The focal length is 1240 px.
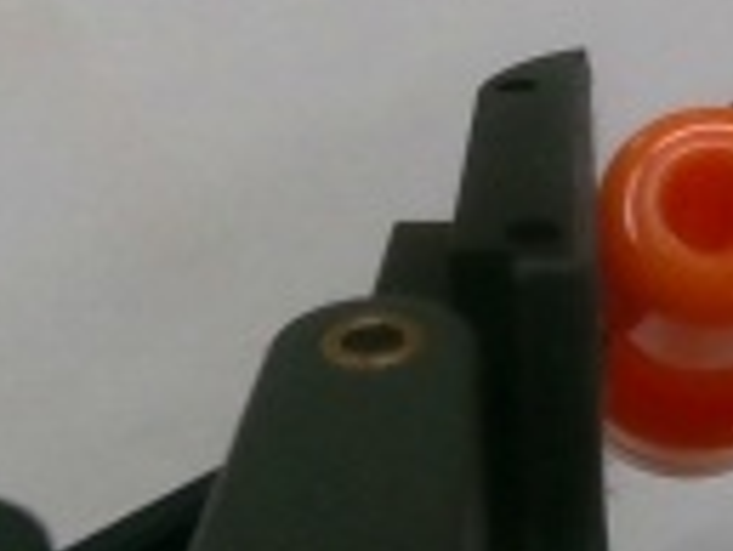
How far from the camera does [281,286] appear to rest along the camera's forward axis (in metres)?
0.197

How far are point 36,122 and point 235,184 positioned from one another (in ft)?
0.122

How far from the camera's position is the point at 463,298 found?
0.279ft

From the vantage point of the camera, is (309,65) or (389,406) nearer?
(389,406)

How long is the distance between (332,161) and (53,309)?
0.159 ft

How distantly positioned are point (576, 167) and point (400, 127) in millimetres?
120

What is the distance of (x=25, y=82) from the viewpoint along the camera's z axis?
0.226m

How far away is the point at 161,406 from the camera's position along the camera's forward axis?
0.620 feet

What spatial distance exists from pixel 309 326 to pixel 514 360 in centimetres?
1.4

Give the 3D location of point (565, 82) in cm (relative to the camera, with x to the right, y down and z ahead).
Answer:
(1.8, -1.7, 10.8)

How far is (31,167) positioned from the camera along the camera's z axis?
216 millimetres

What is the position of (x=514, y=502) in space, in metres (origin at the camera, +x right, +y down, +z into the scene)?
(0.011, 0.016, 0.086)

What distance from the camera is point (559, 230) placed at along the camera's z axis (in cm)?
8.5

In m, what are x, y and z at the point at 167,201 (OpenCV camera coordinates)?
(-0.030, -0.012, 0.209)

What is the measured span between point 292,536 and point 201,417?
0.125m

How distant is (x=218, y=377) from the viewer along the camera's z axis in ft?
0.625

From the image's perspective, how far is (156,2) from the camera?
0.233m

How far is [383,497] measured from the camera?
66 millimetres
